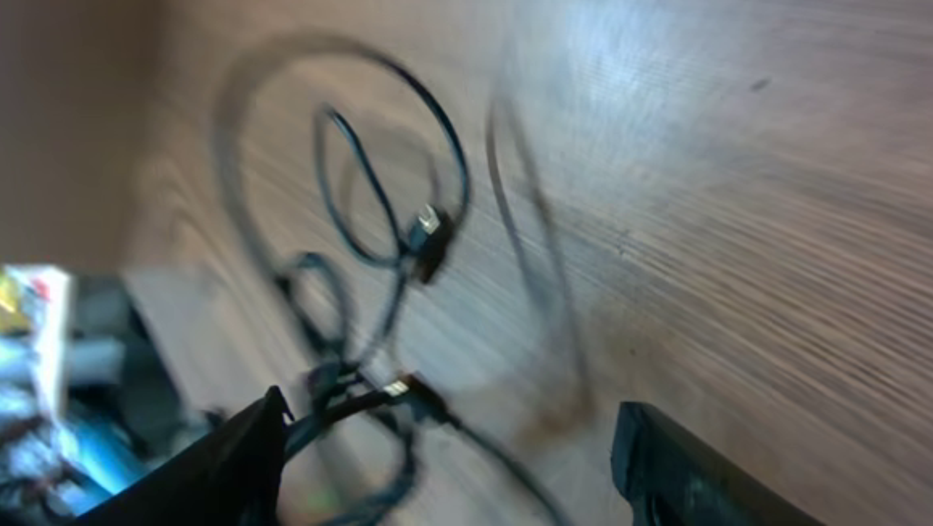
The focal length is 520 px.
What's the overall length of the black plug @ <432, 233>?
About 4.6 cm, I think.
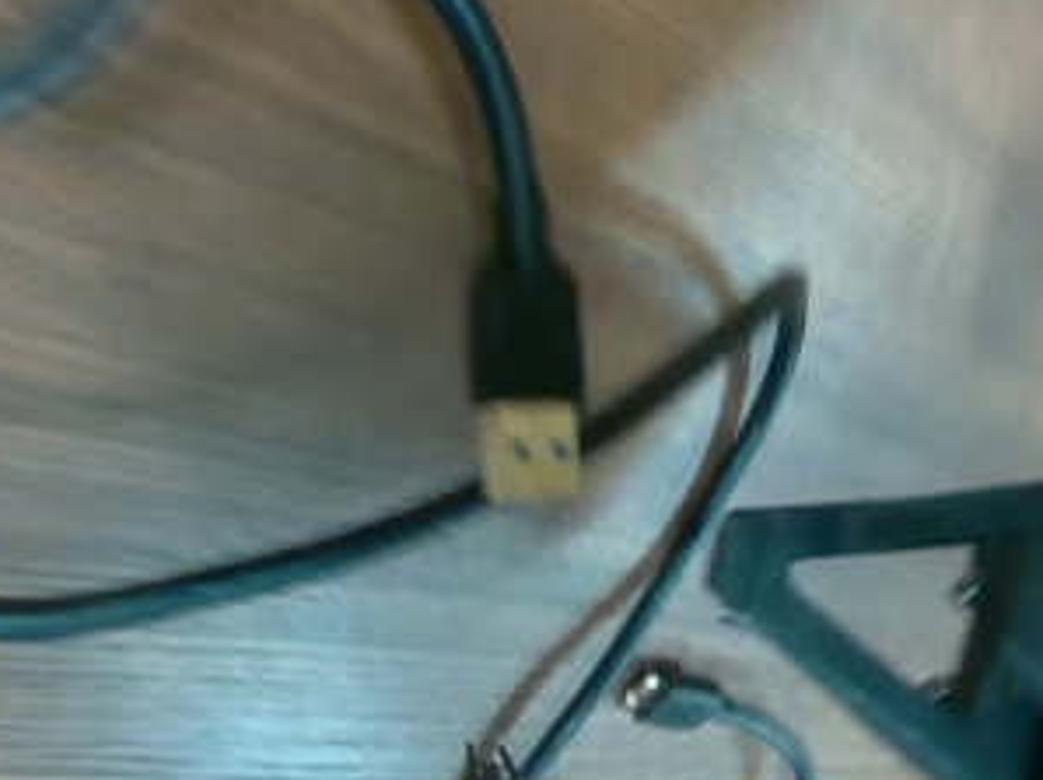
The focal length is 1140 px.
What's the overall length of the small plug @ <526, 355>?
About 4.1 cm, I think.
